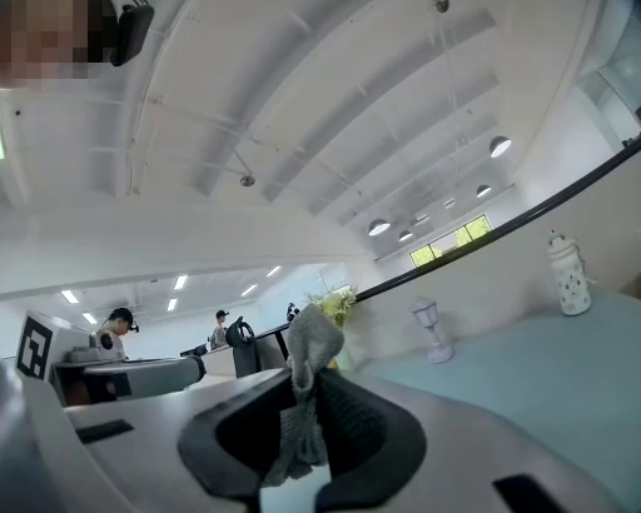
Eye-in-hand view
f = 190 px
depth from camera for the spot at pixel 173,194
Use m. Number only.
2.49

Looking at this photo, what's the depth of the grey cloth located at 308,378? Use m. Number only.
0.09

please estimate depth for the spot at pixel 170,126
Use m. Number only.
1.66

What is the distance between the camera and the spot at pixel 351,269? Use m. Number only.
5.32

depth of the spot at pixel 432,234
Use m. Number only.
5.34

Given the spot at pixel 432,199 and the spot at pixel 408,305, return the one farther from the camera.
spot at pixel 432,199

How distant is the spot at pixel 351,269 from the spot at pixel 173,194? Use m. Number only.
4.49

